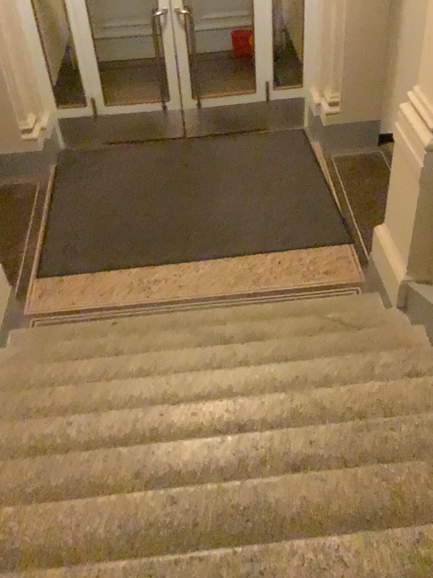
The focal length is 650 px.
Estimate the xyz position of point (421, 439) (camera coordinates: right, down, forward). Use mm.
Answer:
(814, 598, 2570)

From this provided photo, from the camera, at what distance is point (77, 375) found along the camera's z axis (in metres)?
3.55

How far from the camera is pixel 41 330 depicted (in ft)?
14.1

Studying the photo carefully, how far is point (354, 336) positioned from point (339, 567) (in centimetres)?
195

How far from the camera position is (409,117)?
11.7ft

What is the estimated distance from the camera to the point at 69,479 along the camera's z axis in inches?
101

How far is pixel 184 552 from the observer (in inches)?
82.4

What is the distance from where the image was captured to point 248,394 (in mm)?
3176

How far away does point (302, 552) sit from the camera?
1.98 m

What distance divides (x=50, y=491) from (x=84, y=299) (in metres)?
2.38

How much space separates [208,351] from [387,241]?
146 cm

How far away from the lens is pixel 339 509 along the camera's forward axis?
2212mm

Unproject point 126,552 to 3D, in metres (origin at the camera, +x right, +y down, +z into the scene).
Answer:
(-0.29, 0.85, 2.13)

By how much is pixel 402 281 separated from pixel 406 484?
2.02 metres

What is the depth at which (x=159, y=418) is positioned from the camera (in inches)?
119

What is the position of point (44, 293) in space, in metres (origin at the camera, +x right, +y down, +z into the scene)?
(-1.28, 0.03, 4.88)

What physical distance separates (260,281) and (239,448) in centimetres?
231
